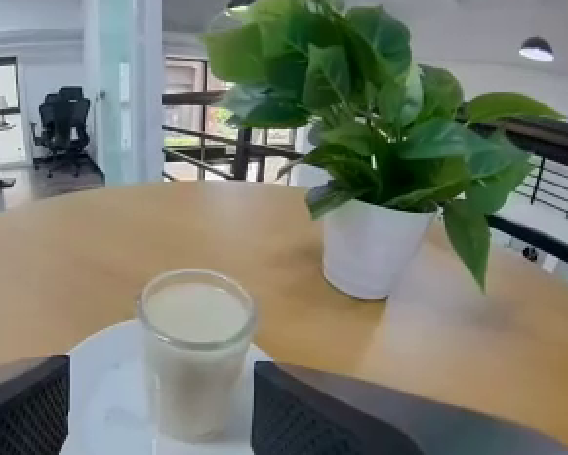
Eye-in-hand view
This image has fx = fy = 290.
Could you estimate how far the surface at (200,416) is from the camera? In millimetres, please.
Answer:
124 millimeters.
Which of these two is further from the camera: the surface at (168,28), the surface at (125,266)?
Answer:
The surface at (168,28).
So which is further, the surface at (32,258) or the surface at (71,133)?
Answer:
The surface at (71,133).
how far away is the surface at (63,313) from the camera in this shot
In millimetres, please.
Answer:
191 millimeters.
Depth of the surface at (369,51) from the viewer? In millimetres, please.
Answer:
205 millimeters.
